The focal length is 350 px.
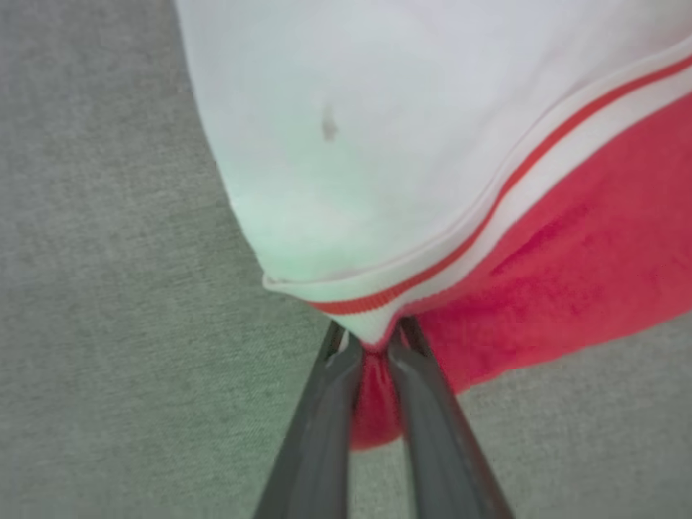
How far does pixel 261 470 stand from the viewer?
0.12 metres

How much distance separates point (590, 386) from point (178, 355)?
0.14 m

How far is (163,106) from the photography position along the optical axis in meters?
0.11

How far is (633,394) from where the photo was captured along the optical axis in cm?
12.1

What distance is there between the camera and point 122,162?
0.373ft

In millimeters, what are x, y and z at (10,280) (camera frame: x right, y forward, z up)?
(-105, 117, -6)

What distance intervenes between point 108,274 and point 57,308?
2.0 cm

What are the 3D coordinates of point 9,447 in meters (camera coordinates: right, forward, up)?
(-0.112, 0.124, -0.063)

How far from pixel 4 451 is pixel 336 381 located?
129 mm

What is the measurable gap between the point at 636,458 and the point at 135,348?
183mm

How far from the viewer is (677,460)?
0.407 ft

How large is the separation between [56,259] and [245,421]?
0.08 m

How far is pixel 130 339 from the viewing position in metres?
0.12

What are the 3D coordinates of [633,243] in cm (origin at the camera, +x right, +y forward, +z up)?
(8.8, 10.0, 0.5)

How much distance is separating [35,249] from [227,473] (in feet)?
0.31

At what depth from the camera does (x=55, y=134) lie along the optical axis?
113 mm

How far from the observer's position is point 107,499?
0.12 metres

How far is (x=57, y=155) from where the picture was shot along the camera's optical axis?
11.4 centimetres
